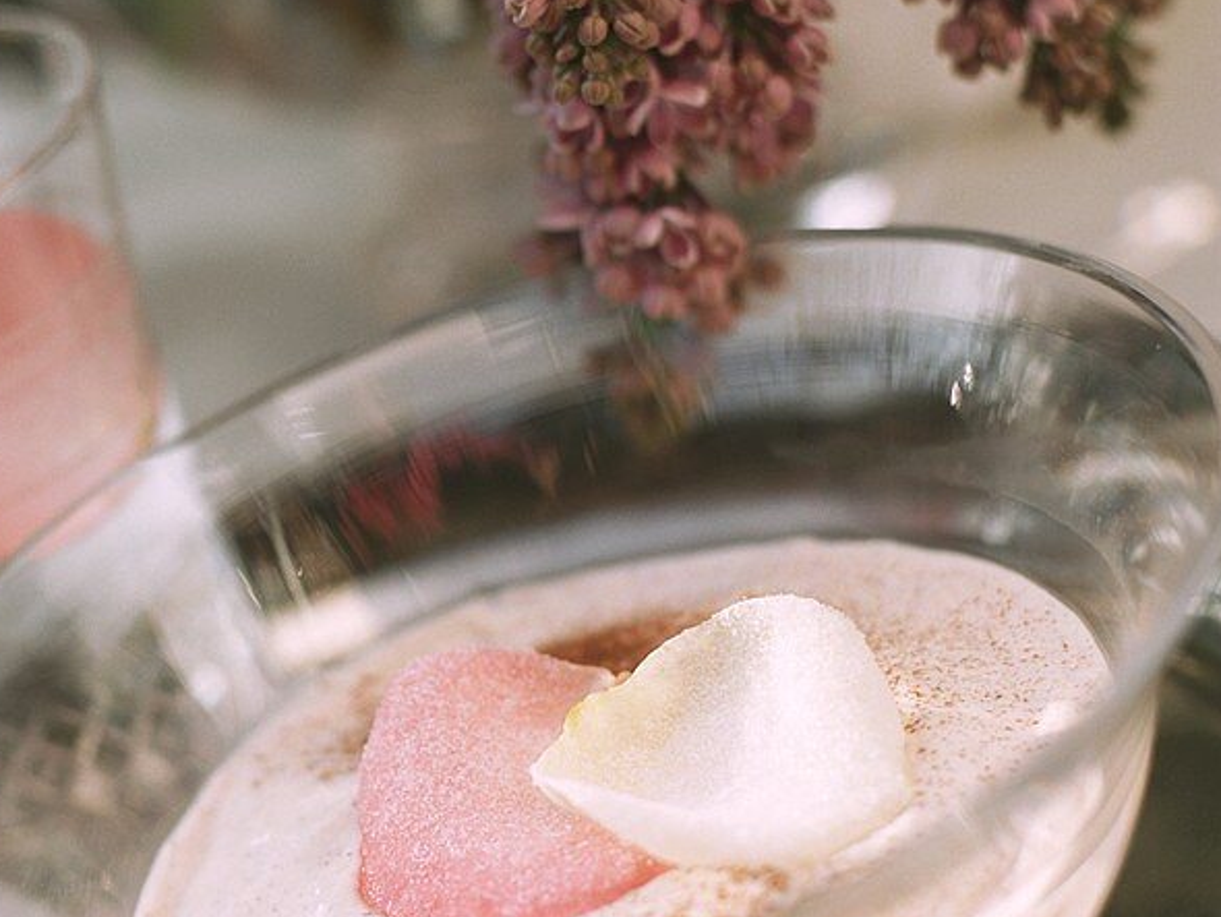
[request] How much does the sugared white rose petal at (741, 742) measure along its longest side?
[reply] 32 mm
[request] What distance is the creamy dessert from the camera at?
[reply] 302 mm
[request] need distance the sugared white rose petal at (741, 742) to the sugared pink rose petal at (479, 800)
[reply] 24 mm
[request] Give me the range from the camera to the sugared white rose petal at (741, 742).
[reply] 307 mm
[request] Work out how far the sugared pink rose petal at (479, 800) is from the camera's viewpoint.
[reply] 314 mm
